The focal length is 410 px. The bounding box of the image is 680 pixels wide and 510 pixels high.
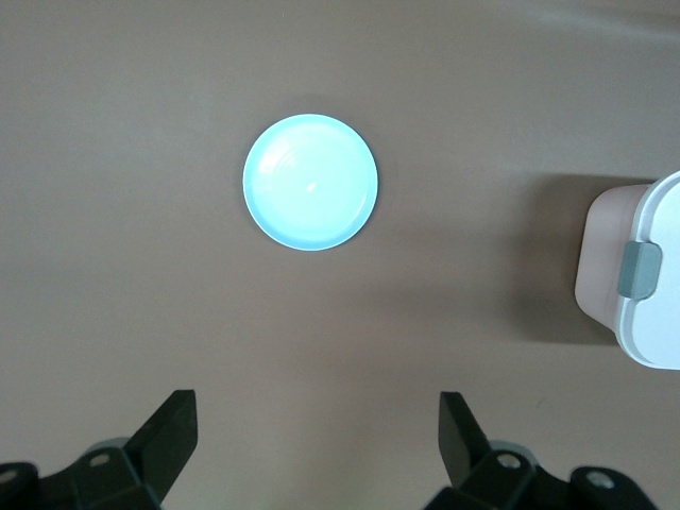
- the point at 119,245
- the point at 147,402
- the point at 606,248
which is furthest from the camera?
the point at 147,402

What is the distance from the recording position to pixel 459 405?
0.137 meters

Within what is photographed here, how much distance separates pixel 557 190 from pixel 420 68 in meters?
0.264

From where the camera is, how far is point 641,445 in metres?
0.674

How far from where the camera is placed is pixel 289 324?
0.622 metres

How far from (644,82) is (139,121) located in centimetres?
70.6

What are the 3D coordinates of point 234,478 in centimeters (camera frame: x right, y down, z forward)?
(-17.8, 35.6, 66.5)

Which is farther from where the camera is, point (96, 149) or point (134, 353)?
point (134, 353)

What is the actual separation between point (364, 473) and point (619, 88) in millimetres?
695

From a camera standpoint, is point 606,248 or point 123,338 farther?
point 123,338

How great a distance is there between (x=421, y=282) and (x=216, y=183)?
330 millimetres

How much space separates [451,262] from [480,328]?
11.5cm

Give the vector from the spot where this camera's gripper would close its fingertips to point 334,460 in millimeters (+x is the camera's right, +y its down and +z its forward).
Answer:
(-5, 264, 500)

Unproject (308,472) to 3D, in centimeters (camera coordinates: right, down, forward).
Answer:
(-5.7, 34.6, 66.7)

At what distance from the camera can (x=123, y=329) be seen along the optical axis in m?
0.617

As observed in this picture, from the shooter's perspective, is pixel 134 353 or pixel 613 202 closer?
pixel 613 202

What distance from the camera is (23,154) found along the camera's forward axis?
1.866 ft

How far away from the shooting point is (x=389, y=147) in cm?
58.0

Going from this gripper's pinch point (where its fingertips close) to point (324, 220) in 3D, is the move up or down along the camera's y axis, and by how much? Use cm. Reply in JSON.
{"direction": "up", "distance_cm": 11.8}

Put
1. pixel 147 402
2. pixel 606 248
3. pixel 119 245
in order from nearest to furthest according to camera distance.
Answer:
pixel 606 248 → pixel 119 245 → pixel 147 402

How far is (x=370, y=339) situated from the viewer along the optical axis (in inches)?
24.78

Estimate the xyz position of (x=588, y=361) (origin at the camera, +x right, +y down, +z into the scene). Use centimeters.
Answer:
(38.6, 16.1, 64.5)

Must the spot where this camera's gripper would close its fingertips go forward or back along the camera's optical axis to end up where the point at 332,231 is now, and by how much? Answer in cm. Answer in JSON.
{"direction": "forward", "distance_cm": 42.8}

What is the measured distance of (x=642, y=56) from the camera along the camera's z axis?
1.860ft

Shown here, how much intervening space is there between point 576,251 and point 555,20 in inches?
12.76

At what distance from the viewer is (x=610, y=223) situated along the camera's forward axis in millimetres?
531

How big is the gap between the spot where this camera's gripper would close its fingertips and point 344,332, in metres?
0.465
